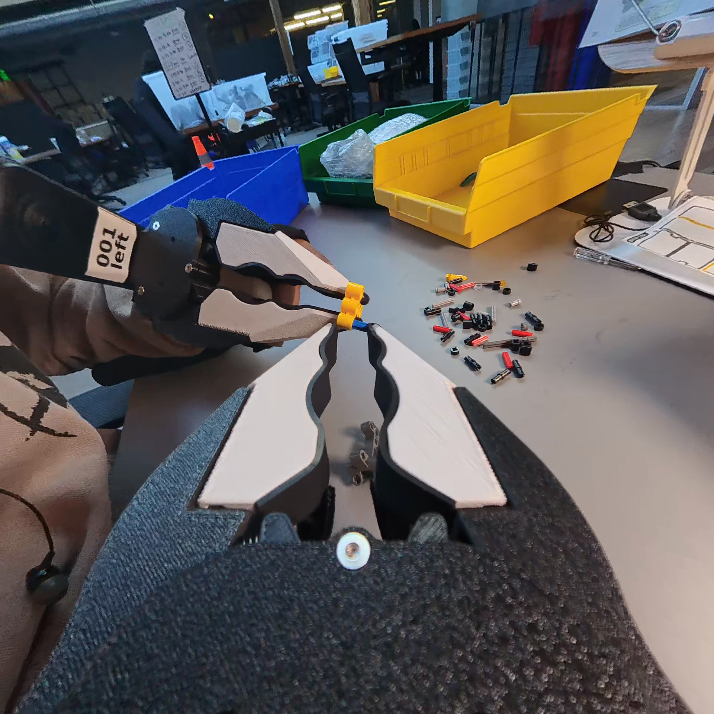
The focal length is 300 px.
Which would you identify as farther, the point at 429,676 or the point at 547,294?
the point at 547,294

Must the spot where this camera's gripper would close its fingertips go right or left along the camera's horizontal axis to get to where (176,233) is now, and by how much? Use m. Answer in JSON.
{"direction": "left", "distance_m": 0.113}

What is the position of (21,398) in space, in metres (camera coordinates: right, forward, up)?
(-0.216, 0.193, -0.027)

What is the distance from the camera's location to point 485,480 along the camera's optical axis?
68 millimetres

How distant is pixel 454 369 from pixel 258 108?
2.899 m

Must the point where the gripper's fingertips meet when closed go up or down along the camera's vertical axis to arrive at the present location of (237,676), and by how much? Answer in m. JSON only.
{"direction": "down", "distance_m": 0.056}

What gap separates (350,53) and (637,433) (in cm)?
375.0

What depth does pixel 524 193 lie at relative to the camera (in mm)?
366

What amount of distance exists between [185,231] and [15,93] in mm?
7648

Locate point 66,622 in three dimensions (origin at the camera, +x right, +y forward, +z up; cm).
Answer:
(-15.3, 15.8, -14.0)

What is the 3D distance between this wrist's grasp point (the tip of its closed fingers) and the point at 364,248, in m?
0.328

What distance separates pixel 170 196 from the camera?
54.6 cm

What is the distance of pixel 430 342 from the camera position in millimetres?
280

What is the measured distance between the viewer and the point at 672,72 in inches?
125.55

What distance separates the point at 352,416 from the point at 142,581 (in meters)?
0.191

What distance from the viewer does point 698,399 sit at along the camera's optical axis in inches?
7.65

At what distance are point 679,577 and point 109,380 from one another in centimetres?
46.4

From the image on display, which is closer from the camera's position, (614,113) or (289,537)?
(289,537)

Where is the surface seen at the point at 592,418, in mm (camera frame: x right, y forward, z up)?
(157, 199, -41)

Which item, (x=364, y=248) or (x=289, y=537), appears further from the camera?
(x=364, y=248)

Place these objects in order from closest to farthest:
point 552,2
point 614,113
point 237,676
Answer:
point 237,676 → point 614,113 → point 552,2

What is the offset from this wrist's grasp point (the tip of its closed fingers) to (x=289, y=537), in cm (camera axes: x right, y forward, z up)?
(-1.3, -9.6, -4.8)

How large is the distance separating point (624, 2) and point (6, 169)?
1.477ft

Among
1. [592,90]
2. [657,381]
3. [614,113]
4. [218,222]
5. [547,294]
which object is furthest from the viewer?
[592,90]

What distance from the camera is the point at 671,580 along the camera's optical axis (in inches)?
5.47

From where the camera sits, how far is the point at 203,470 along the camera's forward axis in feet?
0.227

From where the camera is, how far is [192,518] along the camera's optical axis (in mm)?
60
